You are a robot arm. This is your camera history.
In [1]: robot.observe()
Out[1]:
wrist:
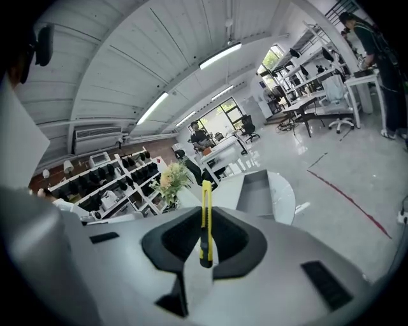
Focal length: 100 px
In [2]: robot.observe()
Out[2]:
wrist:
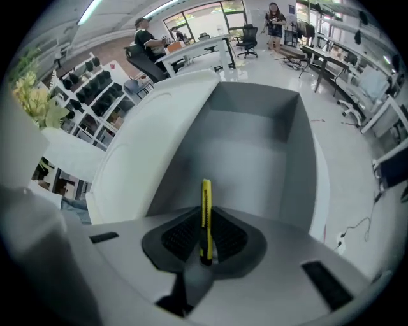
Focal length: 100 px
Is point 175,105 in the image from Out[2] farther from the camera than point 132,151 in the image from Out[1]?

No

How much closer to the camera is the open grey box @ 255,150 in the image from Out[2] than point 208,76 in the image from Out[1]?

2.60 meters

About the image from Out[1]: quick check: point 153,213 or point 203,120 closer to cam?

Point 153,213

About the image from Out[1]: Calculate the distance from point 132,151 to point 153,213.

2.31 meters

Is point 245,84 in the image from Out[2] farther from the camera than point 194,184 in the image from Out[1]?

No

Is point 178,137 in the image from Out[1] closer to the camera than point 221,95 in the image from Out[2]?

No

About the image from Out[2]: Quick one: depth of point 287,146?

0.11 meters

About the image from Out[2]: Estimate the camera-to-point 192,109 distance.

0.09 meters

